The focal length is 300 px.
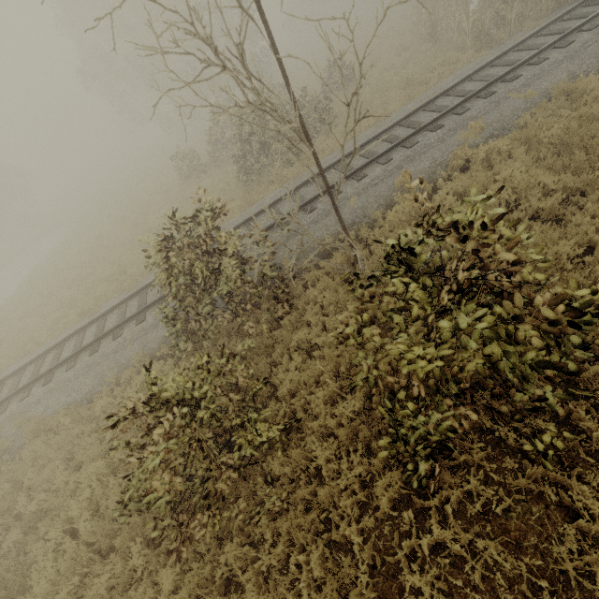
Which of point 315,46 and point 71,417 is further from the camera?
point 315,46

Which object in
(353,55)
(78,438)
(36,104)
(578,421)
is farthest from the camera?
(36,104)

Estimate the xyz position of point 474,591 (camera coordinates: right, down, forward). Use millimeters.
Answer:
(2222, 3692, 3793)

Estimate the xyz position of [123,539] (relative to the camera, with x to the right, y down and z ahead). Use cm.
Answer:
(-330, 449, 560)

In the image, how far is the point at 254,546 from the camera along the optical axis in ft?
17.0

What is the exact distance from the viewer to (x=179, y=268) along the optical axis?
21.4 feet

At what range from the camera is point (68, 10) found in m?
26.7

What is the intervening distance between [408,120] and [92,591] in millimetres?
15898

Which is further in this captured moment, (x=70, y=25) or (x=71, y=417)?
(x=70, y=25)

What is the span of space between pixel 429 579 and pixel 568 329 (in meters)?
3.49

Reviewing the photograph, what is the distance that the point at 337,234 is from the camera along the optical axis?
9344 millimetres

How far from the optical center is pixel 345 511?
4.77 meters

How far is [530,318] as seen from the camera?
8.54 feet

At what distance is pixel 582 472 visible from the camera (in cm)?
406

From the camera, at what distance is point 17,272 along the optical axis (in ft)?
96.4

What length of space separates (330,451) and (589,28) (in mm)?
15878

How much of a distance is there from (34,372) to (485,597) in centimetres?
1470

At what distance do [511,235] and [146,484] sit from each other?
580 centimetres

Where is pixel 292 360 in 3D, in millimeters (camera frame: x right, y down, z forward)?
(-161, 1410, 6887)

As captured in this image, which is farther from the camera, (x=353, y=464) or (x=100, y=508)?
(x=100, y=508)

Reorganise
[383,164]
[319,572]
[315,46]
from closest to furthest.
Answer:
[319,572]
[383,164]
[315,46]
